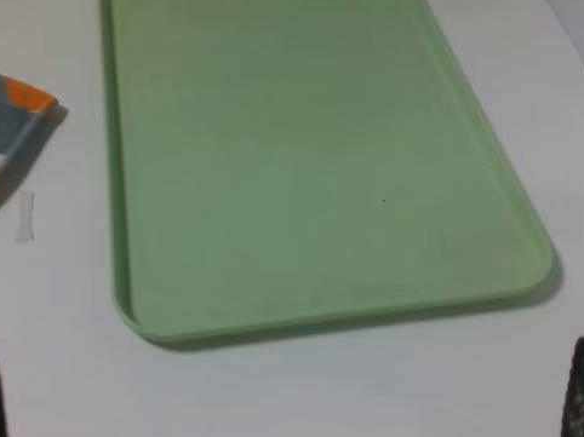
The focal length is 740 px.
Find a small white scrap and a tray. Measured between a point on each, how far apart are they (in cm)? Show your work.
Small white scrap: pixel (26, 217), depth ≈ 45.5 cm
Tray: pixel (308, 126), depth ≈ 50.3 cm
Gap in the image plane ≈ 18.7 cm
Depth gap = 50.3 − 45.5 = 4.8 cm
Distance = √(gap in the image plane² + depth gap²) = √(18.7² + 4.8²) = 19.3 cm
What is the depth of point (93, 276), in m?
0.430
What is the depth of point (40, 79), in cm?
53.0
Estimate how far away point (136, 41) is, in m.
0.555
